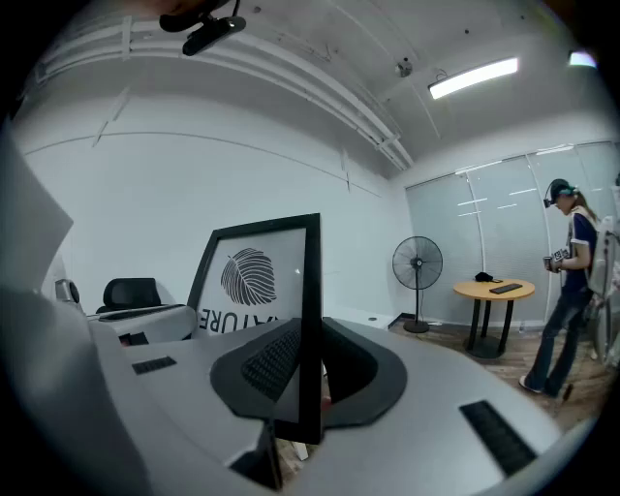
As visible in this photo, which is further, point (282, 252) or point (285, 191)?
point (285, 191)

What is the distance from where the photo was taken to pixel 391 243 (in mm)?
2204

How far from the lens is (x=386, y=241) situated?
6.864ft

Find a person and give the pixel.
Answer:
(571, 282)

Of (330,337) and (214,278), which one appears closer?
(330,337)

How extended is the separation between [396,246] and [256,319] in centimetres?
268.9

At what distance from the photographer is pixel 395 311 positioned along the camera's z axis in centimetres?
213.5

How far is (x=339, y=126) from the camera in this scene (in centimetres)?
183.1

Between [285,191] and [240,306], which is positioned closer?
[240,306]

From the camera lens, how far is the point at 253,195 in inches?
40.48

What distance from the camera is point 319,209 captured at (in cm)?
138.5

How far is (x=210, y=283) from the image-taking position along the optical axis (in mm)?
138

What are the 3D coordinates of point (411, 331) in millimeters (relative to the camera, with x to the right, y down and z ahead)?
(1499, 1266, 1710)

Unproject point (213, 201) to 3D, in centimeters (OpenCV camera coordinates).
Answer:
(-63.8, -29.2, 86.3)

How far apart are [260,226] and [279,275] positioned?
57 mm

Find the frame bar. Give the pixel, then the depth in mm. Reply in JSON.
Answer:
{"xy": [311, 319], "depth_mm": 106}

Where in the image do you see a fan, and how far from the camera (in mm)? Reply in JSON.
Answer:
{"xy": [416, 267], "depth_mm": 1848}

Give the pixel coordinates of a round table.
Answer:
(494,288)

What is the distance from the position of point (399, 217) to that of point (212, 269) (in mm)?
2834

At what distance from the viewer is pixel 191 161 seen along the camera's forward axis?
0.772 metres

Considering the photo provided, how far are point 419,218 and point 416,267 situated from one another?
0.864 metres
